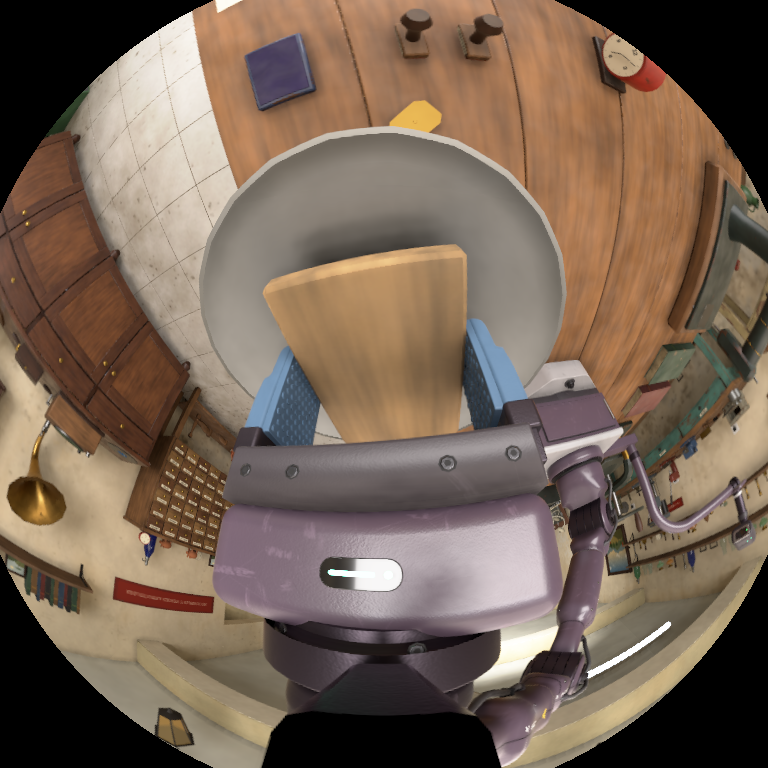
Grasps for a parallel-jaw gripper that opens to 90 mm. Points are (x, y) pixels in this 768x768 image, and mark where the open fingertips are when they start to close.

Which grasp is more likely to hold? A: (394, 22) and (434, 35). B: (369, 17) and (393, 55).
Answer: A

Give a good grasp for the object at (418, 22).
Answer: [[388, 26], [440, 34]]

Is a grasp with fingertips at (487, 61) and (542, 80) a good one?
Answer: No

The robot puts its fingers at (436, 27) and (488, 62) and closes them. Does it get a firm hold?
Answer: No

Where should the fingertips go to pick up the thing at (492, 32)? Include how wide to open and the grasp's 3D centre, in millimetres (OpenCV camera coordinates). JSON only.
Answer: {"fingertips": [[455, 36], [508, 32]], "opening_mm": 65, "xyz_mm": [98, -346, 48]}

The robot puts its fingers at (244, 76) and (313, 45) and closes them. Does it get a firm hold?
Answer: Yes

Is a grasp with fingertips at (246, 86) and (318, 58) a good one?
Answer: Yes

